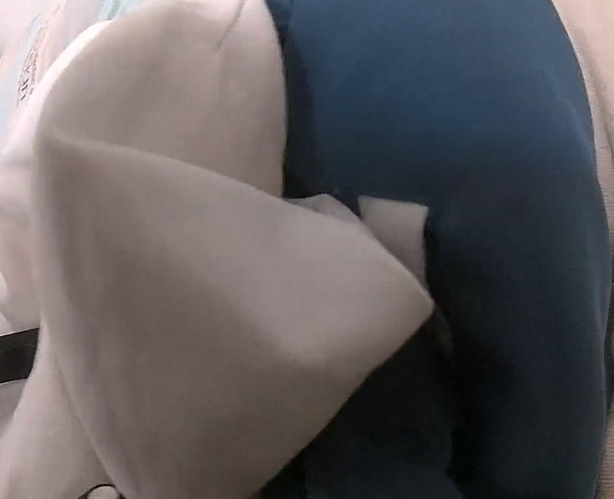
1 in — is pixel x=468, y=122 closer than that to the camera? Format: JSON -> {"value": false}
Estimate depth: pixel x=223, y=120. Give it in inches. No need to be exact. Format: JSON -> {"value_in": 3}
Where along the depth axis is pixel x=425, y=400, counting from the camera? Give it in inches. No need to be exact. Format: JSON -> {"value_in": 3}
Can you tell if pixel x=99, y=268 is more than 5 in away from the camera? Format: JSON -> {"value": false}
